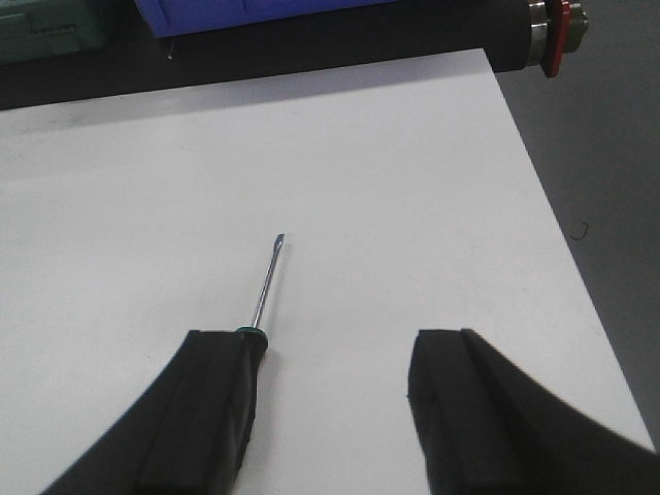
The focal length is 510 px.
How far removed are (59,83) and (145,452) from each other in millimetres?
729

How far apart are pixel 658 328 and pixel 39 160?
1.233m

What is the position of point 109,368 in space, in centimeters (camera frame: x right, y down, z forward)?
(-16.3, 10.3, 38.6)

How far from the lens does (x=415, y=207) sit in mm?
455

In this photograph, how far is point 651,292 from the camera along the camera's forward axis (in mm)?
1208

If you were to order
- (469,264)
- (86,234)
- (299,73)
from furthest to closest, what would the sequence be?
(299,73)
(86,234)
(469,264)

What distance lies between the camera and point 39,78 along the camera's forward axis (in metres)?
0.688

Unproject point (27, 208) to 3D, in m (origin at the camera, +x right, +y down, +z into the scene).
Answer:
(-0.313, -0.024, 0.539)

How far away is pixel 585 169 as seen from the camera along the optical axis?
4.953 ft

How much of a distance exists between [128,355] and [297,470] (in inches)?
6.39

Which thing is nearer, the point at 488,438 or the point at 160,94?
the point at 488,438

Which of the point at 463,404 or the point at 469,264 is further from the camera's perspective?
the point at 469,264

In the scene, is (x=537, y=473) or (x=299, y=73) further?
(x=299, y=73)

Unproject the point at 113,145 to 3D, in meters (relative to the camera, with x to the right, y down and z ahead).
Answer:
(-0.247, -0.099, 0.596)

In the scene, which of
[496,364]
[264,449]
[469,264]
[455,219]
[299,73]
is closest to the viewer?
[496,364]

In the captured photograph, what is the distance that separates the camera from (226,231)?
469mm

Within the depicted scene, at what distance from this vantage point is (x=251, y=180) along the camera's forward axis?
51.6 centimetres

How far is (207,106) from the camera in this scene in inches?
24.52

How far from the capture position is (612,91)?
1729 mm

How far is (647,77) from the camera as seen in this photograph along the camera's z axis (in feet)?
5.735

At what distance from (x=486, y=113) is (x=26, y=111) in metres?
0.579

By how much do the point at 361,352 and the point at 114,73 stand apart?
52.4 cm

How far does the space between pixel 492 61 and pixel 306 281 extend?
1.294 feet
